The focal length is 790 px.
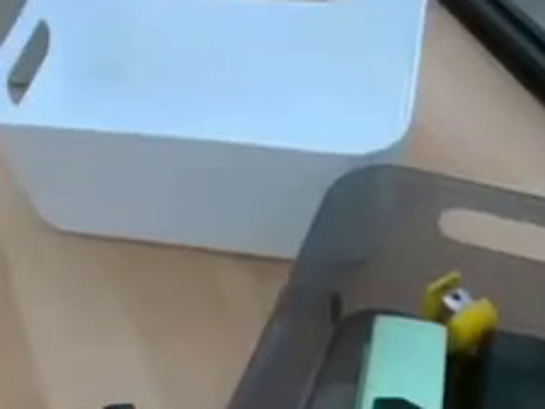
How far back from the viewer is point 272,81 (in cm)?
45.9

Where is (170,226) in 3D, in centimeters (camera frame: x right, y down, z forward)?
(-4.9, 1.1, 37.5)

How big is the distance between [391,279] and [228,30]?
7.07 inches

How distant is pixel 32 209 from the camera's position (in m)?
0.41

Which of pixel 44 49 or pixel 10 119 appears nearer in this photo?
pixel 10 119

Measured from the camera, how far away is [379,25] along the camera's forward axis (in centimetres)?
42.8

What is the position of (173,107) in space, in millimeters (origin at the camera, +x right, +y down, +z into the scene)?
(-59, -55, 459)

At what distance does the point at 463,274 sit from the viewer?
1.076ft

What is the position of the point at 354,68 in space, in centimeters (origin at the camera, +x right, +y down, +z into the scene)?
(4.3, -7.2, 44.8)

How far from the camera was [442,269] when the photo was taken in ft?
1.09

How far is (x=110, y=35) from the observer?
1.447ft

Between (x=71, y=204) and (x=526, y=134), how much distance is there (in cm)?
24.0

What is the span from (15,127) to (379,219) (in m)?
0.16

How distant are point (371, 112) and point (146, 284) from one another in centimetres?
16.0

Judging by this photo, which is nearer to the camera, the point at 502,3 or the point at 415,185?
the point at 415,185

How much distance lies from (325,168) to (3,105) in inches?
6.02

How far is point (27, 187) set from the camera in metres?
0.38

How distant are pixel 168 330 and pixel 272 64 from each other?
0.563 feet

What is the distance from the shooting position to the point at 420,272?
33.6cm

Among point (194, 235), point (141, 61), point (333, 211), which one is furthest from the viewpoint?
point (141, 61)

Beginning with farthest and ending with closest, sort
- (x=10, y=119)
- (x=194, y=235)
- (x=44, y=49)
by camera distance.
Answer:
1. (x=44, y=49)
2. (x=194, y=235)
3. (x=10, y=119)

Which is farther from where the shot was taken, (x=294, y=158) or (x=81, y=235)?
(x=81, y=235)

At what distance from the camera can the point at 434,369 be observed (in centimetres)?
29.0
